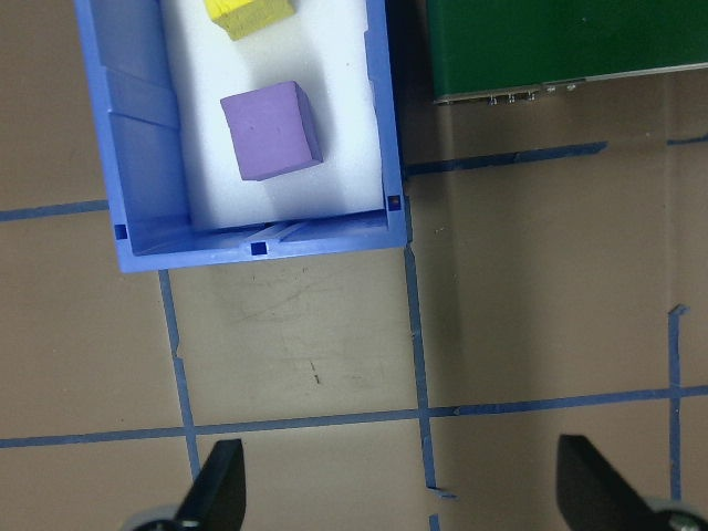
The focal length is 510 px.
Q: What's the distance to pixel (147, 505) from the camera position?
A: 54.4cm
Q: Report the depth value at pixel (29, 480).
A: 55.0cm
Q: Tell me the distance from the viewpoint to pixel (40, 248).
A: 50.4cm
Q: Along the viewing direction, how far away is pixel (49, 220)?
A: 49.9cm
Q: Which is closest to the camera between pixel (381, 478) and pixel (217, 248)?
A: pixel (217, 248)
Q: Pixel (263, 335) — depth?
A: 50.2cm
